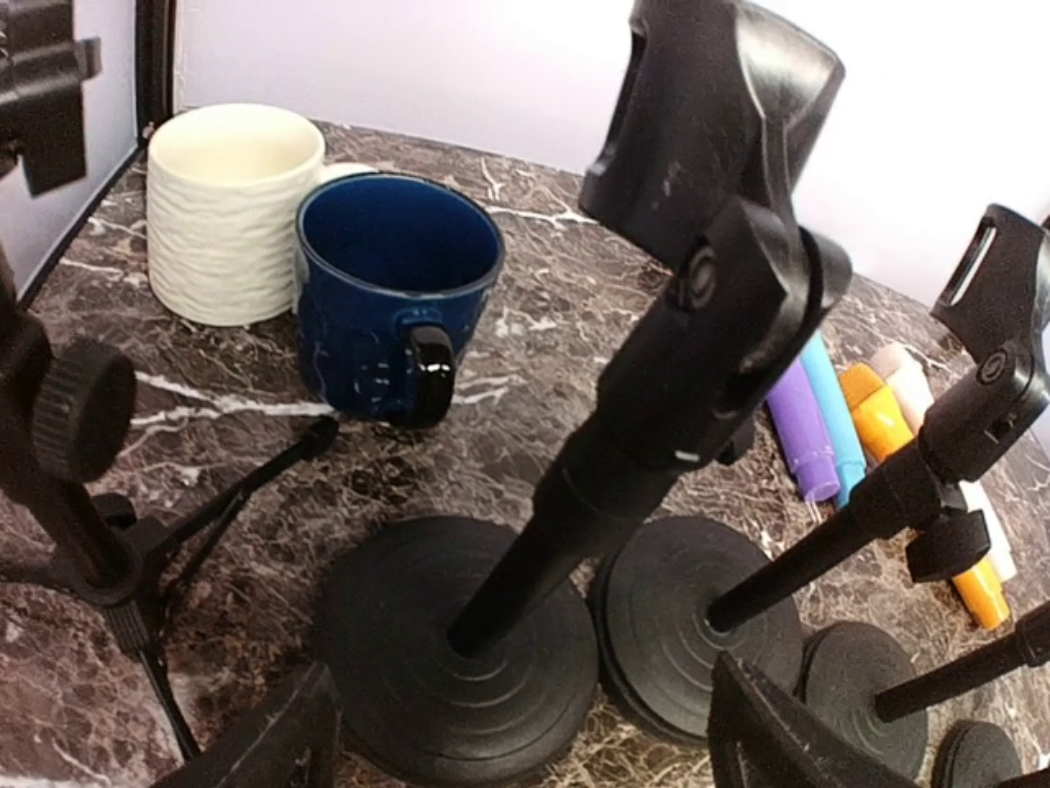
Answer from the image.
Prompt: If an outpainting tool extended the scene outward past the purple microphone at (x=793, y=401), away from the dark blue cup, which border would grow, left or right?
Response: right

Prompt: Suppose the teal microphone at (x=850, y=463) got nudged directly away from the handle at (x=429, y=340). Would it move to the right or left in the image?
Response: right

Prompt: If a person has spotted the handle, is looking leftward in the picture the right advice for finding the purple microphone at (x=793, y=401)?
Response: no

Prompt: If a printer prints this photo starting from its top edge, which of the teal microphone at (x=850, y=463) or the dark blue cup gets printed first?
Response: the dark blue cup

Prompt: If the dark blue cup were shoved straight away from the teal microphone at (x=850, y=463), which way would it slide in the camera's view, right or left?
Response: left

